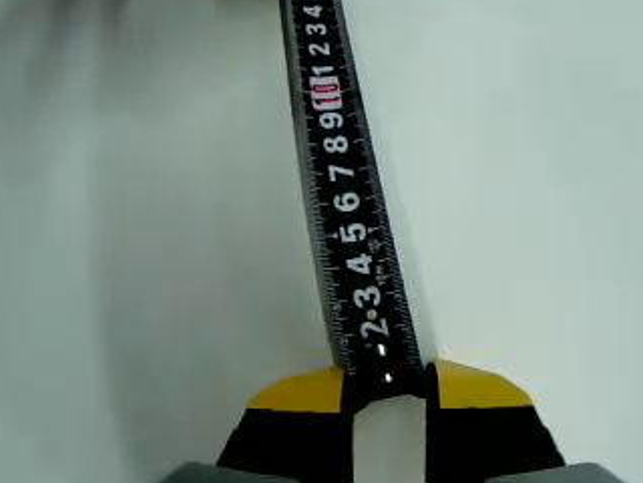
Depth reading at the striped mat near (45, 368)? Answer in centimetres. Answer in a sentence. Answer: I don't see a striped mat.
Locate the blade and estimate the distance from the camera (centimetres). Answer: (340, 172), 12.4 cm
